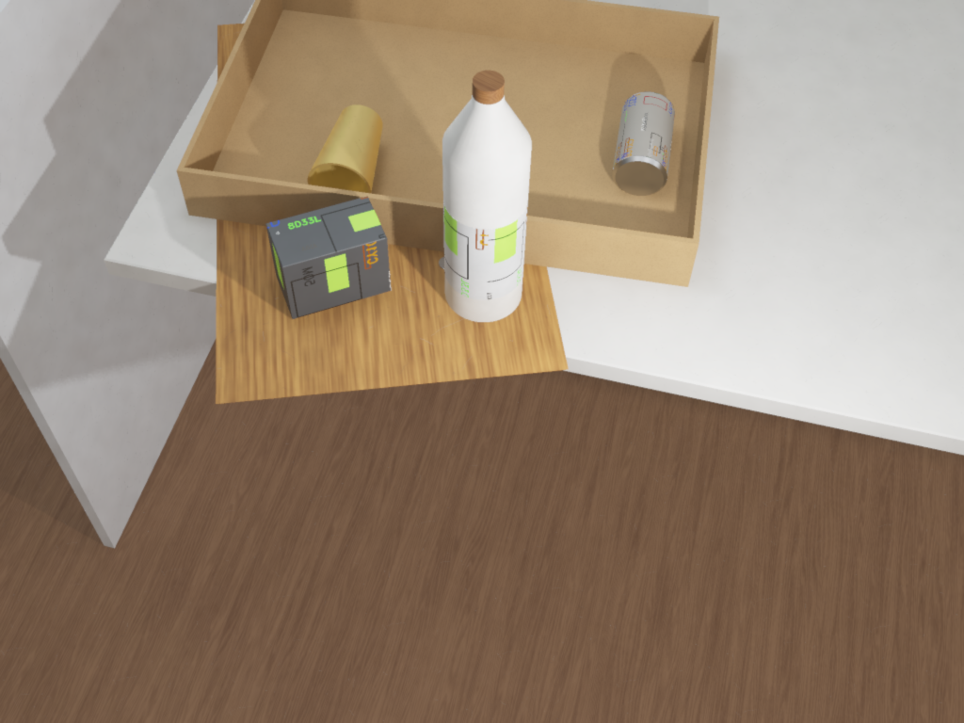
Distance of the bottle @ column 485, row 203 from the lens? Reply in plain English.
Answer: The bottle @ column 485, row 203 has a depth from the camera of 3.8 ft.
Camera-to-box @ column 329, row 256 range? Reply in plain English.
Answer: From the viewpoint of this photo, the box @ column 329, row 256 is 4.1 ft away.
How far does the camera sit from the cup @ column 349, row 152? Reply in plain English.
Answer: The cup @ column 349, row 152 appears at a camera distance of 4.4 ft.
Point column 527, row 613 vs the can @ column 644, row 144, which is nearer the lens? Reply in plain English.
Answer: Of point column 527, row 613 and the can @ column 644, row 144, nearest the camera position is the can @ column 644, row 144.
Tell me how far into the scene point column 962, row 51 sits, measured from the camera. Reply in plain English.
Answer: Point column 962, row 51 is at a depth of 5.2 ft.
